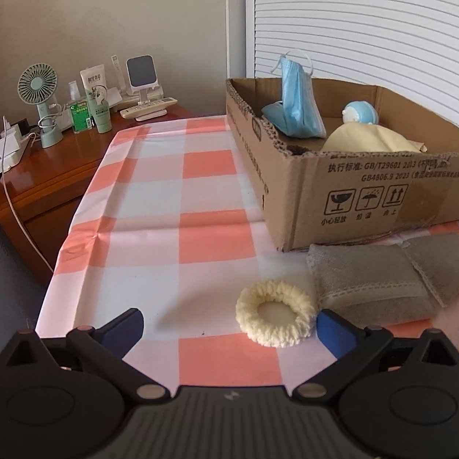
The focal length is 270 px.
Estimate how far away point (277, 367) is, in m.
0.14
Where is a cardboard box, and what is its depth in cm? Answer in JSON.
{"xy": [314, 197], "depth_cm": 15.6}
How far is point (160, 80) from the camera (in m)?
0.74
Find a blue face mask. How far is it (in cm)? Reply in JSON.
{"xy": [296, 116], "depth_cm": 26.7}
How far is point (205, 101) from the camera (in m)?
0.88
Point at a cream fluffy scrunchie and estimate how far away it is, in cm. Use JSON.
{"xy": [266, 333], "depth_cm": 14.5}
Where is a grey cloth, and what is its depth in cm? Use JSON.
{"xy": [404, 282], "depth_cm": 15.3}
